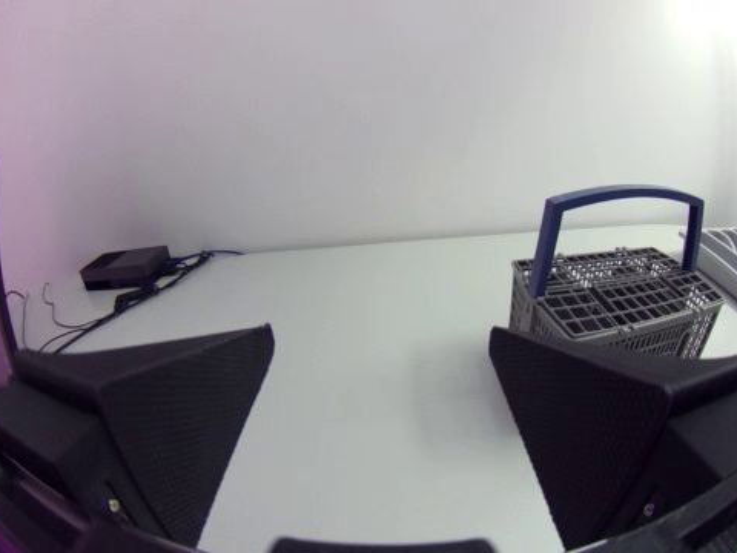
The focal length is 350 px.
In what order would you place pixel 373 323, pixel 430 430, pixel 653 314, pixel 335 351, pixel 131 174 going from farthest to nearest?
pixel 131 174
pixel 373 323
pixel 335 351
pixel 430 430
pixel 653 314

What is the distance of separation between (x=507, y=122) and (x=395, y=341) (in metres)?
0.518

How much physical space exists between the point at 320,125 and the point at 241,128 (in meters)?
0.173

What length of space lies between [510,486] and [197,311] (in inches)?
21.39

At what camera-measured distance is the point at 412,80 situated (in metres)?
0.610

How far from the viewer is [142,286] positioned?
0.656 meters

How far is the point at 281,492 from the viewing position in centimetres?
26.2

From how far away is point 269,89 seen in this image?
0.623 meters

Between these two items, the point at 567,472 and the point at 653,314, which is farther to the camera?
the point at 653,314

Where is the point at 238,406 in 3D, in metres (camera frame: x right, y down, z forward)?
(-0.034, 0.035, 0.083)

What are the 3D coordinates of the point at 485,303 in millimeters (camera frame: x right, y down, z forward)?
(176, 42, 504)

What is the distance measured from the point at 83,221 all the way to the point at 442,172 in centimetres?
100.8

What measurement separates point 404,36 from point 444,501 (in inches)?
28.97

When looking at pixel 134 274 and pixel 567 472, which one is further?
pixel 134 274

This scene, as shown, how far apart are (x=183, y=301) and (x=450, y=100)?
66.1 centimetres

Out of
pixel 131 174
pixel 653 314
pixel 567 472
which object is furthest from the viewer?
pixel 131 174

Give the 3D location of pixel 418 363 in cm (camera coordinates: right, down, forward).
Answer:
(5.9, 10.5, 40.7)

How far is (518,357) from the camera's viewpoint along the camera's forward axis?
90mm

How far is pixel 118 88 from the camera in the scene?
1.968 feet

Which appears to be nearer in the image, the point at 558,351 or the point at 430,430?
the point at 558,351

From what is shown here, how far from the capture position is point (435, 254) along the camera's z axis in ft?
2.245

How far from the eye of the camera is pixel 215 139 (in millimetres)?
670

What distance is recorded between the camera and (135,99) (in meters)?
0.617
